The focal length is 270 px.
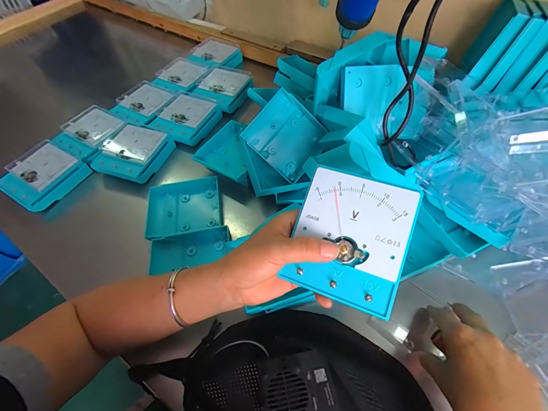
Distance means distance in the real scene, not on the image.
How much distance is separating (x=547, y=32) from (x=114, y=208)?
29.20 inches

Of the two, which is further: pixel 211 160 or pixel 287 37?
pixel 287 37

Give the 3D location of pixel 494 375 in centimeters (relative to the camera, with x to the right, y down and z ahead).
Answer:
(18.3, 14.1, 22.3)

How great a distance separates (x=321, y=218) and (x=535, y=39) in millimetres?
378

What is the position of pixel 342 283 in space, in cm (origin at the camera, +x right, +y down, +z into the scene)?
(5.9, 6.8, 23.2)

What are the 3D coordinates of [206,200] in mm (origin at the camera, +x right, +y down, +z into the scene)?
(-117, -9, 463)

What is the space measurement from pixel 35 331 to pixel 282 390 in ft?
0.838

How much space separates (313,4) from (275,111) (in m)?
0.325

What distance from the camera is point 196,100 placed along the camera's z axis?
0.564 meters

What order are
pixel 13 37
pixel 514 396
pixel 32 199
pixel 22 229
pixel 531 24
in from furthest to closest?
pixel 13 37, pixel 22 229, pixel 32 199, pixel 531 24, pixel 514 396

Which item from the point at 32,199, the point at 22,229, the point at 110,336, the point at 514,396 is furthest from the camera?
the point at 22,229

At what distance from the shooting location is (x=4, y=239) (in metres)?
1.096

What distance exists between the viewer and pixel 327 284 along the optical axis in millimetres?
235

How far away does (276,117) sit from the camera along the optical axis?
0.424 metres

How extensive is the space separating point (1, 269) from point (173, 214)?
1.234 meters

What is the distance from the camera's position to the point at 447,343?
0.263 meters

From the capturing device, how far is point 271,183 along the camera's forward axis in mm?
435

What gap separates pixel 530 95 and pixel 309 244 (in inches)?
15.99

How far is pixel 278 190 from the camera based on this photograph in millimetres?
430

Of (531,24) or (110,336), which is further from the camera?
(531,24)

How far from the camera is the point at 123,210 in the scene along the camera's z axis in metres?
0.568

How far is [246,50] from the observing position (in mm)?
694

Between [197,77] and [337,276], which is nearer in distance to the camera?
[337,276]
